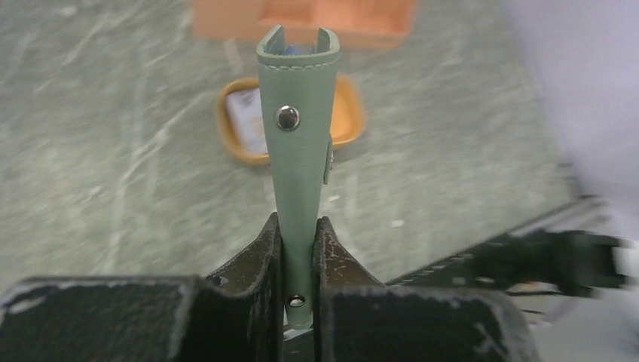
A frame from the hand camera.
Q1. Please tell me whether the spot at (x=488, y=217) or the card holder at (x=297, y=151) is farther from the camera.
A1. The spot at (x=488, y=217)

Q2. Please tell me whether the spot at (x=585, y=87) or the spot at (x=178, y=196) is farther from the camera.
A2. The spot at (x=585, y=87)

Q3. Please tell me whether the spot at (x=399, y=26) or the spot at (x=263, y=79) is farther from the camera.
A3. The spot at (x=399, y=26)

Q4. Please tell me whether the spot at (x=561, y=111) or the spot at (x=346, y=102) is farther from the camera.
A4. The spot at (x=561, y=111)

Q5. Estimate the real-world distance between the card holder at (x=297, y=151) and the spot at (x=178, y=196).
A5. 13.3 inches

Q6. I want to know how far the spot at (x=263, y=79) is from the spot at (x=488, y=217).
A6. 22.2 inches

